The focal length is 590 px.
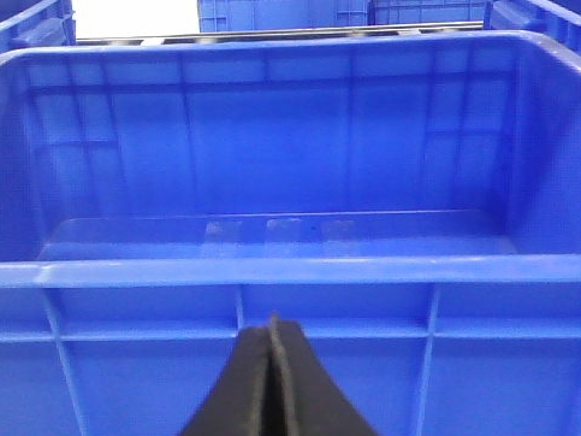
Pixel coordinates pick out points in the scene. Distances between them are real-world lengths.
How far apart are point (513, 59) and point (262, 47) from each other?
198 millimetres

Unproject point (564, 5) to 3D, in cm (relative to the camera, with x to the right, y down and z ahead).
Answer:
(35.5, -27.6, 79.2)

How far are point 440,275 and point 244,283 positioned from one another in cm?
6.6

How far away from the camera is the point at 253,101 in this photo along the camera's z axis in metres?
0.495

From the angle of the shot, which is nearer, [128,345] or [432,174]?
[128,345]

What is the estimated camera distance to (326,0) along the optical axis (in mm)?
1521

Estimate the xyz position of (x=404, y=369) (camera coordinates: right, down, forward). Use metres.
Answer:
(0.043, 0.057, 0.230)

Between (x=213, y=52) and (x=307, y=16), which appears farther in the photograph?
(x=307, y=16)

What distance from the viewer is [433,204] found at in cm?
54.8

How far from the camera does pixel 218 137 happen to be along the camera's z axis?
1.678ft

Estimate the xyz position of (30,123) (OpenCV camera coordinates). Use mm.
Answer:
(-220, -80, 491)

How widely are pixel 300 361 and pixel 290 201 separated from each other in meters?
0.449

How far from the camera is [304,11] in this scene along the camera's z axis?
1.527 m

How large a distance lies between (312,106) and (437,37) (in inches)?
4.38

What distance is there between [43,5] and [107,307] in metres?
0.583

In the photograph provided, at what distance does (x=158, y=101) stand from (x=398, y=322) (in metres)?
0.342

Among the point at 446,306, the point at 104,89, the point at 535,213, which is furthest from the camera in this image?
the point at 104,89

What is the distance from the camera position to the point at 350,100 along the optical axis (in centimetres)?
49.7

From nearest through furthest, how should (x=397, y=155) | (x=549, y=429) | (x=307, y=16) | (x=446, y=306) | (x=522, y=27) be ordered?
(x=446, y=306) → (x=549, y=429) → (x=397, y=155) → (x=522, y=27) → (x=307, y=16)

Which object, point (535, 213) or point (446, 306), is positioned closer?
point (446, 306)

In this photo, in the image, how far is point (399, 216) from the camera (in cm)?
54.5

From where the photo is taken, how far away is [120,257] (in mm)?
505

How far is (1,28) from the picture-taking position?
1.869 feet
